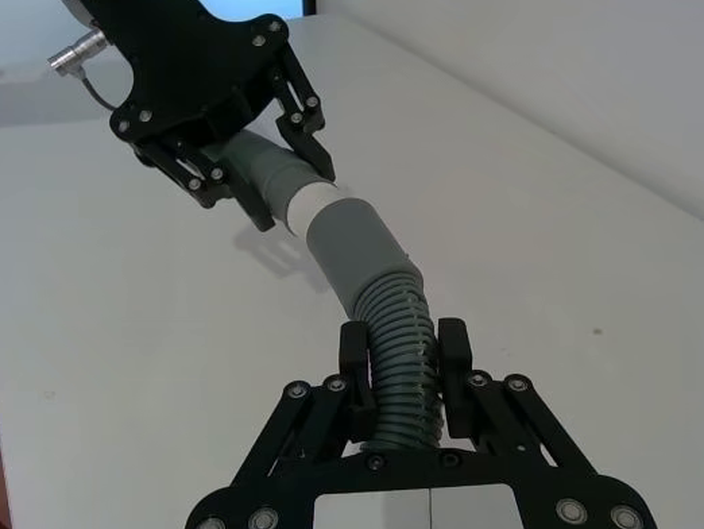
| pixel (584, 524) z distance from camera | 10 cm |
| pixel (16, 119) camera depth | 59 cm |
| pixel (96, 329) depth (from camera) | 35 cm |
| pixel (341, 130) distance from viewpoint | 55 cm |
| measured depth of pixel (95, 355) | 34 cm |
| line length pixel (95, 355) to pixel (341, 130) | 32 cm |
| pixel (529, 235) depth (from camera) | 41 cm |
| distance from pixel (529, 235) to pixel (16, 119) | 55 cm |
